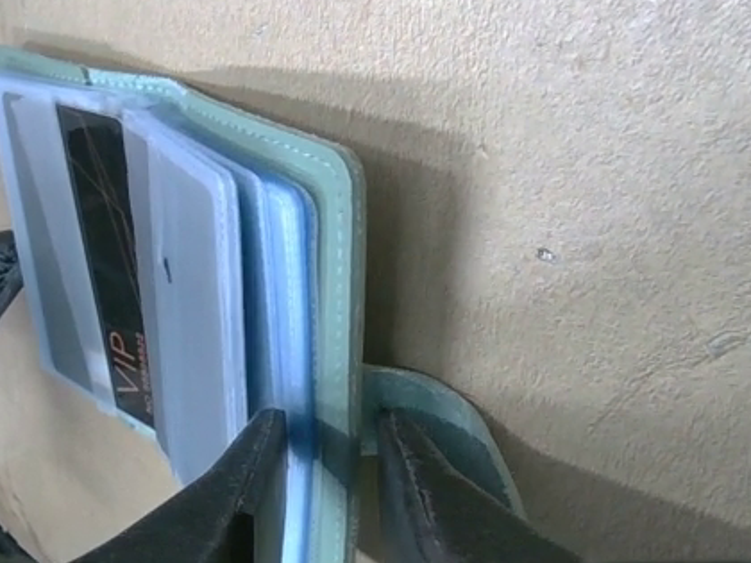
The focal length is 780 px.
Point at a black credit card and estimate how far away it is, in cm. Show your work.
Pixel: (90, 133)
Edges: (88, 113), (151, 426)
Apparent size = sqrt((151 - 88)**2 + (426 - 113)**2) = 319 px
Real size ~ 8.0 cm
Depth = focal length * real size / apparent size = 780 * 8.0 / 319 = 19.6 cm
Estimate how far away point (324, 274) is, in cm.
13.8
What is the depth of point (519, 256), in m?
0.121
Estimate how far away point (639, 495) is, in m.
0.119
